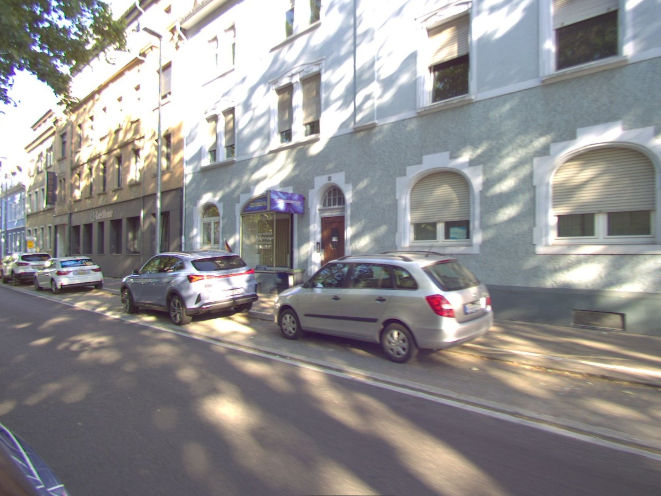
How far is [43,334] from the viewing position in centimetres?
821

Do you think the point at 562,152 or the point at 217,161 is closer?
the point at 562,152

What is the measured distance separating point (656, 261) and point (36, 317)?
13.6m

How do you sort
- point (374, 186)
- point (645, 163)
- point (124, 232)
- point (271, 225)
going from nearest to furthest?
point (645, 163) → point (374, 186) → point (271, 225) → point (124, 232)

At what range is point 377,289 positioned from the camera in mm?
6107

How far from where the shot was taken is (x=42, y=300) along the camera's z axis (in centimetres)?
1524

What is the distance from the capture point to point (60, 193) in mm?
32770

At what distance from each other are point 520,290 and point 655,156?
3.34 meters

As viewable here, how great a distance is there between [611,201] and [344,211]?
6784mm

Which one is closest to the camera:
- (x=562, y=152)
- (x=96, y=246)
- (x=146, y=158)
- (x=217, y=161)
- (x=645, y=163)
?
(x=645, y=163)

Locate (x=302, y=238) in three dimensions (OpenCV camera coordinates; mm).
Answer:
(-888, -288, 13267)

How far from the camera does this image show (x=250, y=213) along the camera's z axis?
1524 centimetres

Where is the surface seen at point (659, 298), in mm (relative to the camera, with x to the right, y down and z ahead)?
(5665, 850, 6851)

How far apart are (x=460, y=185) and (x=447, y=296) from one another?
5.01m

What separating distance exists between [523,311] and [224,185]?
474 inches

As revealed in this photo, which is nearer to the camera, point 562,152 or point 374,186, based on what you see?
point 562,152

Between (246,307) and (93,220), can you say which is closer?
(246,307)

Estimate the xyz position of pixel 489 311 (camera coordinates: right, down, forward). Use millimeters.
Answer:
(2370, 924, 6025)

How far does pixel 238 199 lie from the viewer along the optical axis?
51.5ft

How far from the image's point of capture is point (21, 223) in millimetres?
42805

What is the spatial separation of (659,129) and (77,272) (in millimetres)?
19014

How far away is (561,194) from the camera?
8.19 m

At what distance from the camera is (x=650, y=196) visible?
7168 millimetres
